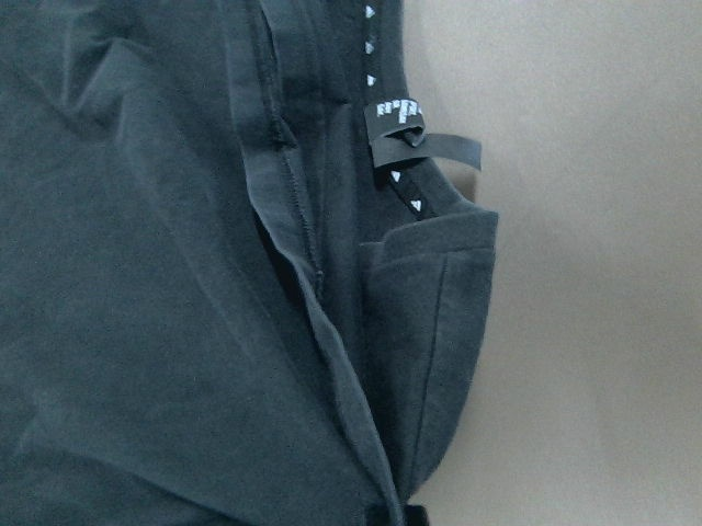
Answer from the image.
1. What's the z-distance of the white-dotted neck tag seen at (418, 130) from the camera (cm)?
That's 27.6 cm.
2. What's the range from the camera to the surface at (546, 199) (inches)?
That's 10.0 in.
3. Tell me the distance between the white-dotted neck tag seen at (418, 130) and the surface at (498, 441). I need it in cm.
Somewhere around 16.7 cm.
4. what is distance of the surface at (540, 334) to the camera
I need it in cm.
The depth is 25.2 cm.
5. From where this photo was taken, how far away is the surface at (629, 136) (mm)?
249 mm or so.
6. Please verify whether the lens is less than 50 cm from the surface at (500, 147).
yes
